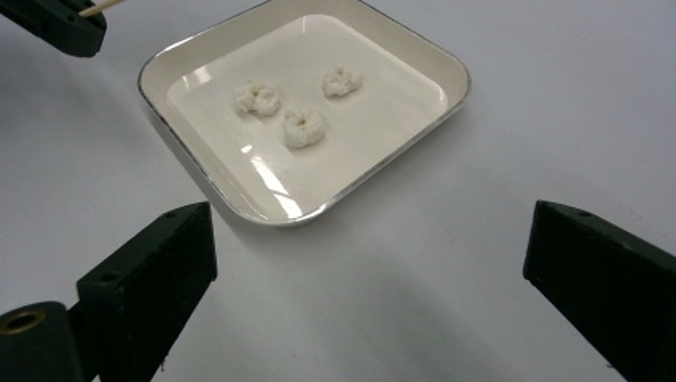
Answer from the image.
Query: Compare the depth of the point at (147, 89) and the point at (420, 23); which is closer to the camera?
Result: The point at (147, 89)
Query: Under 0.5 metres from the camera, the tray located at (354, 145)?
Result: Yes
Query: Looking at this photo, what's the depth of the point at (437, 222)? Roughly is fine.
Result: 0.16 metres
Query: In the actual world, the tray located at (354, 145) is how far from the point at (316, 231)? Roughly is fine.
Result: 0.05 metres
